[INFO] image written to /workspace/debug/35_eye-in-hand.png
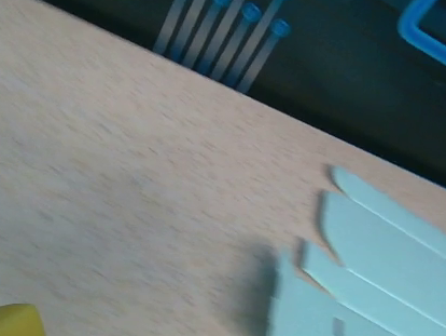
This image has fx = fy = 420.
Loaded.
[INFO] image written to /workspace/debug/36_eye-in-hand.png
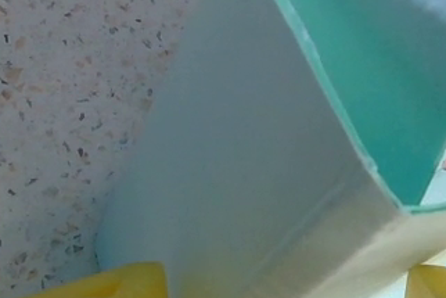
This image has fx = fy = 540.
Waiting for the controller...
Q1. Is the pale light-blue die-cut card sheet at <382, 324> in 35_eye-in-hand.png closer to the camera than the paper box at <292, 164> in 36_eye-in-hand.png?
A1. No

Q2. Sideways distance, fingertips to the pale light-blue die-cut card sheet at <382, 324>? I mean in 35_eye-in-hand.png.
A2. Right by 12.3 centimetres

